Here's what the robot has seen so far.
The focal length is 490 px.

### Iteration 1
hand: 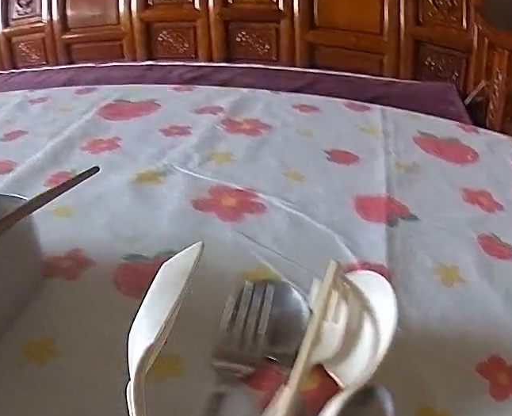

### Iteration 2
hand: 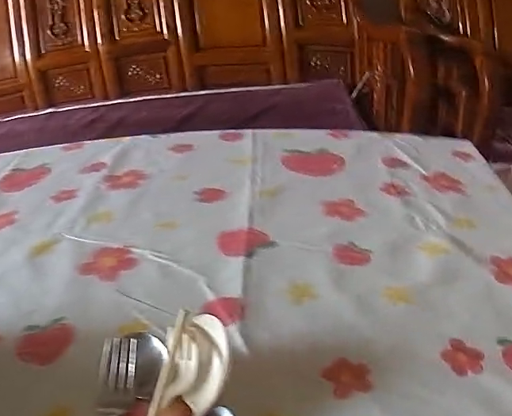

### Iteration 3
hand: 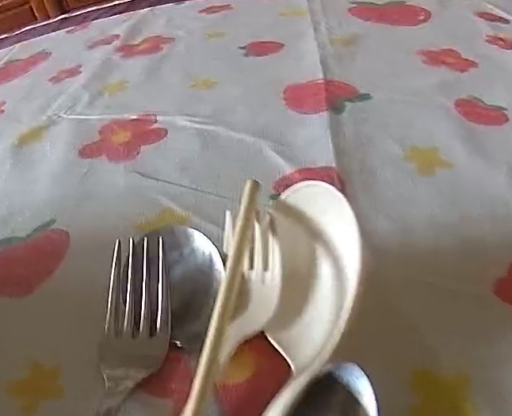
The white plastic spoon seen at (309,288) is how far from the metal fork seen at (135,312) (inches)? Roughly 2.5 in.
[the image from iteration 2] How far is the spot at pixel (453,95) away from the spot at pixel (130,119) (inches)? Just about 27.8 in.
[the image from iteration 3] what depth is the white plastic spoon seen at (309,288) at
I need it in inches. Estimated at 6.5 in.
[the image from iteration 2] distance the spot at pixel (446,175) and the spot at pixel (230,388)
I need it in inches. Around 16.2 in.
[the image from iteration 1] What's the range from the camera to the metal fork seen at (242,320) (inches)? Estimated at 10.4 in.
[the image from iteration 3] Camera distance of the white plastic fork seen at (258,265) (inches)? Somewhere near 7.1 in.
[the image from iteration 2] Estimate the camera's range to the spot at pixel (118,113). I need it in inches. It's roughly 45.3 in from the lens.
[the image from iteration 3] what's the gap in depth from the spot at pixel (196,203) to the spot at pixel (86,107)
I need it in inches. It's 4.3 in deeper.
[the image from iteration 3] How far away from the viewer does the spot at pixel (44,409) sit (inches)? 6.1 in, roughly.
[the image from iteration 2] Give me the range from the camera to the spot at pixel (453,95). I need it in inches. I'd estimate 35.2 in.
